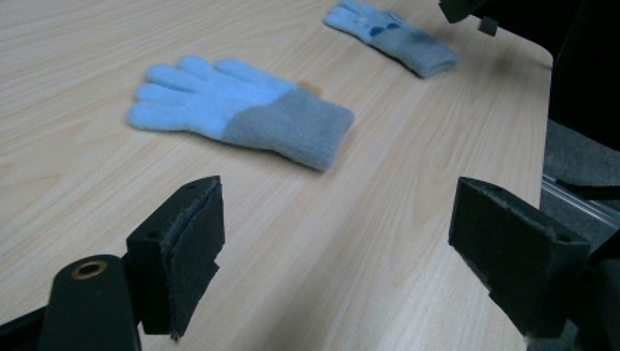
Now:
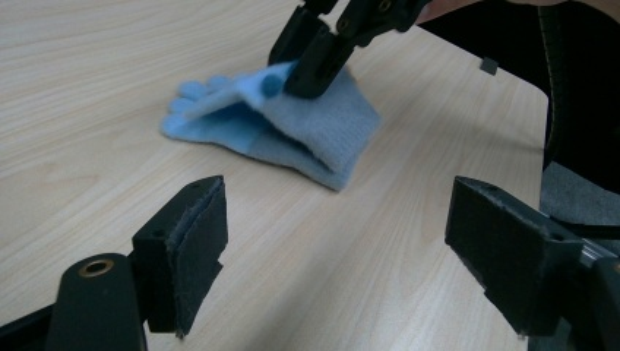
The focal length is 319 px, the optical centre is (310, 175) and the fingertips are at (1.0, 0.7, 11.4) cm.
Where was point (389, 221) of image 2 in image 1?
[379, 203]
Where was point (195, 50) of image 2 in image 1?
[164, 30]
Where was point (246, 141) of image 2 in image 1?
[220, 125]
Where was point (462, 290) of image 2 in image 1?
[458, 272]
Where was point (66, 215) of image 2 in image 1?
[26, 220]
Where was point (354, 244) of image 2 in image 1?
[341, 231]
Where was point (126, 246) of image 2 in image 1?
[93, 248]
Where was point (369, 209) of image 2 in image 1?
[356, 192]
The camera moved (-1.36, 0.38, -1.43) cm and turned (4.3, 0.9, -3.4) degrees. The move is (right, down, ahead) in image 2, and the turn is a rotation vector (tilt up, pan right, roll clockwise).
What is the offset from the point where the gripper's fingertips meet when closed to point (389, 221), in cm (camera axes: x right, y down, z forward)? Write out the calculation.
Same point in image 1: (379, 203)
Lens distortion: small
Without the rotation = (379, 203) rotated by (-4.3, -0.9, 3.4) degrees = (372, 231)
Disparity in x = 372 − 389 = -17 px
Pixels from centre = 372 − 310 = 62 px
Depth = (focal length × move right − pixels from centre × move ahead) / disparity = (319 × (-1.36) − 62 × (-1.43)) / (-17) = (-433.84 − (-88.66)) / (-17) = -345.18 / (-17) = 20.3 cm
Right of the camera = (x − centre x) × depth / focal length = (389 − 310) × 20.3 / 319 = 5.0 cm
Down from the camera = (y − centre y) × depth / focal length = (221 − 175) × 20.3 / 319 = 2.9 cm
From the fingertips = (right, down, depth) − fingertips = (5.0, 2.9, 20.3) − (1.0, 0.7, 11.4) = (4.0, 2.2, 8.9) cm
Would the fingertips close on that exact spot? no
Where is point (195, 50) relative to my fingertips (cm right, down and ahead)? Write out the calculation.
Same point in image 1: (164, 30)
Lens distortion: small
Without the rotation = (164, 30) rotated by (-4.3, -0.9, 3.4) degrees = (171, 49)
Disparity in x = 171 − 195 = -24 px
Pixels from centre = 171 − 310 = -139 px
Depth = (focal length × move right − pixels from centre × move ahead) / disparity = (319 × (-1.36) − (-139) × (-1.43)) / (-24) = (-433.84 − 198.77) / (-24) = -632.61 / (-24) = 26.4 cm
Right of the camera ≈ -9.6 cm
Down from the camera ≈ -10.5 cm
From the fingertips = (right, down, depth) − fingertips = (-9.6, -10.5, 26.4) − (1.0, 0.7, 11.4) = (-10.6, -11.2, 15.0) cm
Would the fingertips close on that exact spot? no
